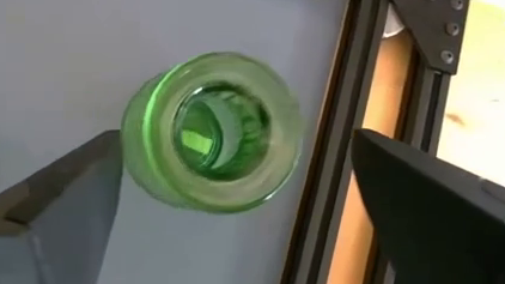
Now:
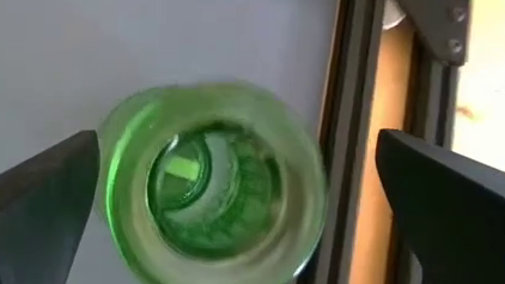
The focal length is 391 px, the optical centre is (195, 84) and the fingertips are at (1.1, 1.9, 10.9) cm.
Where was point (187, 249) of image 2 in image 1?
[200, 170]
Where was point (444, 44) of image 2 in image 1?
[437, 55]
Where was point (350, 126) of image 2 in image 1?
[346, 119]
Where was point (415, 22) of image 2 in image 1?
[413, 33]
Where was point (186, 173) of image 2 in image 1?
[201, 148]
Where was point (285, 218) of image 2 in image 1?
[271, 149]
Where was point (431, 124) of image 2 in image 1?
[420, 124]
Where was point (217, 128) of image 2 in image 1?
[222, 89]
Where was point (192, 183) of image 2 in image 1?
[206, 155]
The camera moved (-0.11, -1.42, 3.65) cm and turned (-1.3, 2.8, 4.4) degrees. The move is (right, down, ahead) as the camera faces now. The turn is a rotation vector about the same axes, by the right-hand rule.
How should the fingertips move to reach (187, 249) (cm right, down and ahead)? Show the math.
Same point in image 1: (200, 170)
Lens distortion: small
Corrected for the turn = (200, 170) rotated by (1.3, -2.8, -4.4) degrees = (187, 161)
Parallax in y = 161 - 249 = -88 px
Pixels from centre = 161 - 84 = 77 px
Depth = (focal length · move down - pixels from centre · move ahead) / parallax = (391 · (-1.42) - 77 · 3.65) / (-88) = (-555.22 - 281.05) / (-88) = -836.27 / (-88) = 9.5 cm
Right of the camera = (x - centre x) · depth / focal length = (187 - 195) · 9.5 / 391 = -0.2 cm
Down from the camera = (y - centre y) · depth / focal length = (249 - 84) · 9.5 / 391 = 4.0 cm
From the fingertips = (right, down, depth) - fingertips = (-0.2, 4.0, 9.5) - (1.1, 1.9, 10.9) = (-1.3, 2.1, -1.4) cm
Would the fingertips close on that exact spot? maybe
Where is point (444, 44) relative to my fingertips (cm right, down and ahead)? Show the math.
Same point in image 1: (437, 55)
Lens distortion: small
Corrected for the turn = (437, 55) rotated by (1.3, -2.8, -4.4) degrees = (409, 30)
Parallax in x = 409 - 444 = -35 px
Pixels from centre = 409 - 195 = 214 px
Depth = (focal length · move right - pixels from centre · move ahead) / parallax = (391 · (-0.11) - 214 · 3.65) / (-35) = (-43.01 - 781.1) / (-35) = -824.11 / (-35) = 23.5 cm
Right of the camera = (x - centre x) · depth / focal length = (444 - 195) · 23.5 / 391 = 15.0 cm
Down from the camera = (y - centre y) · depth / focal length = (44 - 84) · 23.5 / 391 = -2.4 cm
From the fingertips = (right, down, depth) - fingertips = (15.0, -2.4, 23.5) - (1.1, 1.9, 10.9) = (13.9, -4.3, 12.6) cm
Would the fingertips close on that exact spot? no
